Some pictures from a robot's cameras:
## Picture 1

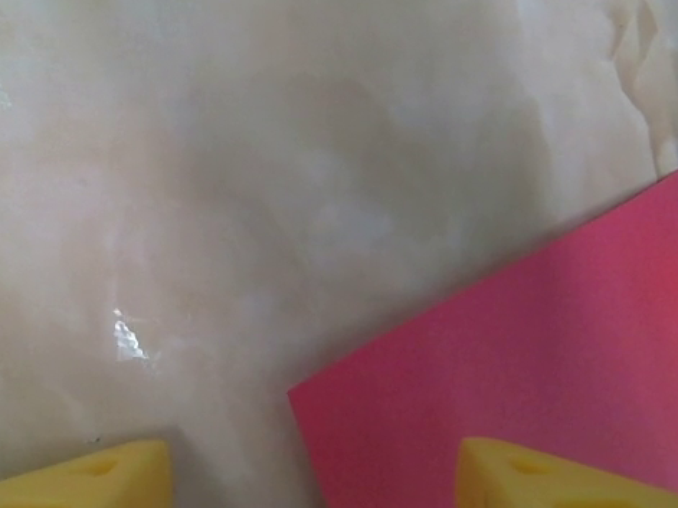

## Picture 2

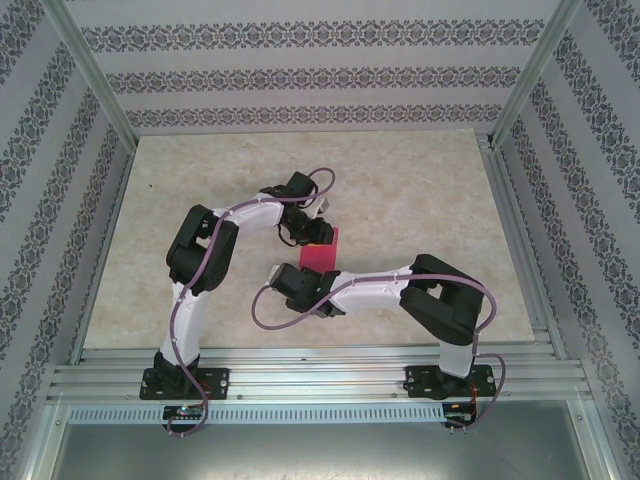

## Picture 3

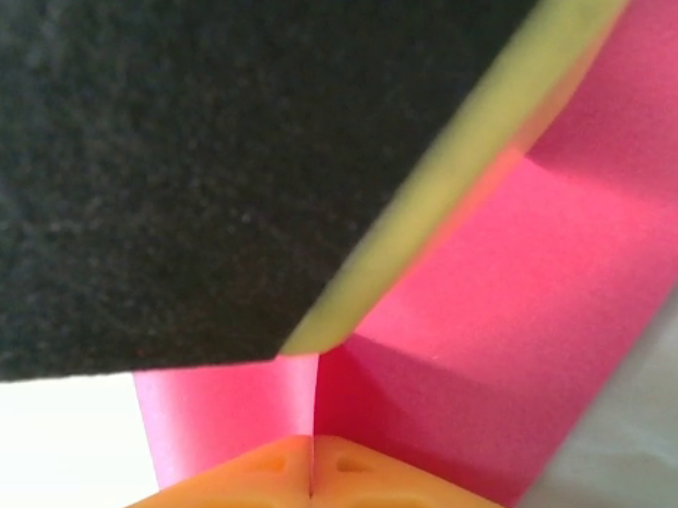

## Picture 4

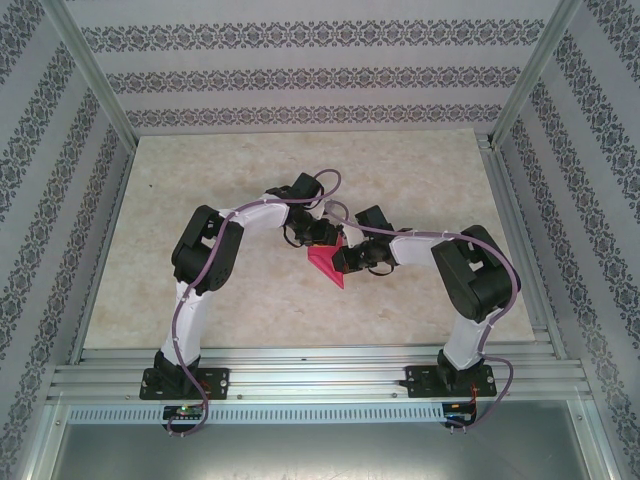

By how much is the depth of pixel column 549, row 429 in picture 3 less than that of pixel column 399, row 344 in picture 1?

3.3 cm

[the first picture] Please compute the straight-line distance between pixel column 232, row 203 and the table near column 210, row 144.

1.1 cm

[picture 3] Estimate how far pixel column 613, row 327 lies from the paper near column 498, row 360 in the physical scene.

1.6 cm

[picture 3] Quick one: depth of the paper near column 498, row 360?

8.2 cm

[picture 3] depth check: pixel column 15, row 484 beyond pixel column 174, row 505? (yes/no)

Yes

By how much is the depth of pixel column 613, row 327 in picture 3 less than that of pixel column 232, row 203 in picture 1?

2.2 cm

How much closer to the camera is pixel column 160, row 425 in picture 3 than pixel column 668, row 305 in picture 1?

3.8 cm

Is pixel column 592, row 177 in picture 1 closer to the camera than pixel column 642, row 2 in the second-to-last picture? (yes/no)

No

